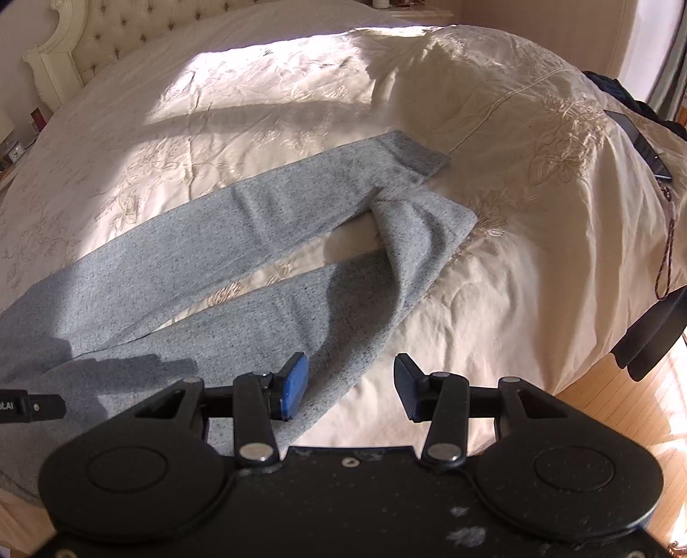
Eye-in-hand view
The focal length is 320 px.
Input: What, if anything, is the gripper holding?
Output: The gripper is open and is not holding anything.
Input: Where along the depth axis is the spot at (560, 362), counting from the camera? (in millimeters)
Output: 315 mm
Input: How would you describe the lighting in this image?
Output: Bright, uneven sunlight with strong shadows.
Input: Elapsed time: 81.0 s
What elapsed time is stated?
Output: The stated elapsed time is 81.0 seconds.
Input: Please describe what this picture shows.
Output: A black two-fingered gripper is positioned in front of a bed with a cream, embroidered cover, on which a pair of grey trousers or a similar long grey garment is laid out.
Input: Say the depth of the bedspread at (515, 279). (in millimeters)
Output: 343 mm
